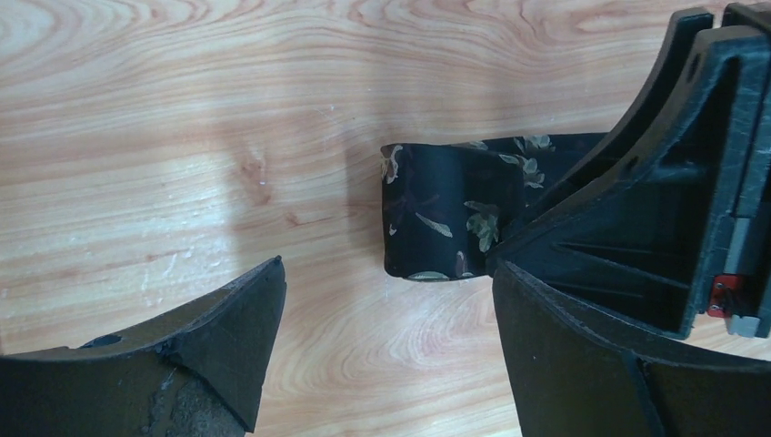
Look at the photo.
The remaining forward travel before the fingers are even with the fabric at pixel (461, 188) is 53 mm.
The side-to-side move that centers the gripper on the fabric is 35 mm to the right.
